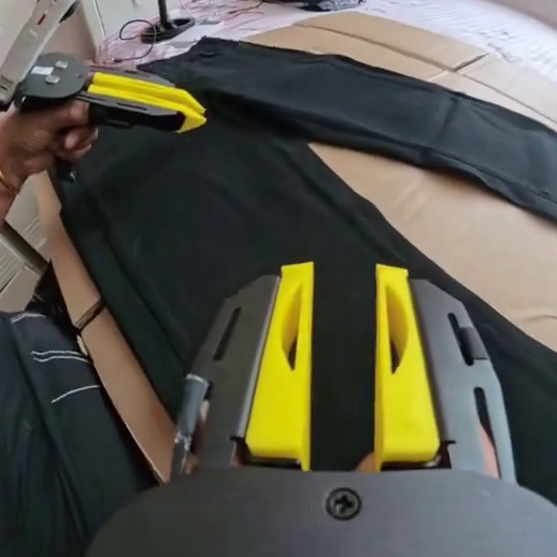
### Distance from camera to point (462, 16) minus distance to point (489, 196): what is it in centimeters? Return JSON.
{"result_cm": 76.1}

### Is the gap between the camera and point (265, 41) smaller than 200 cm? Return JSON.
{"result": true}

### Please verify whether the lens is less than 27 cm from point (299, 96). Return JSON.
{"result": false}

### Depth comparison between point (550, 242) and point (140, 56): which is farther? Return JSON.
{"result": "point (140, 56)"}

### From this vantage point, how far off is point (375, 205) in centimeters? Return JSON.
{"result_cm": 38.0}

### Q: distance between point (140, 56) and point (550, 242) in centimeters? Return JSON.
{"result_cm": 141.8}

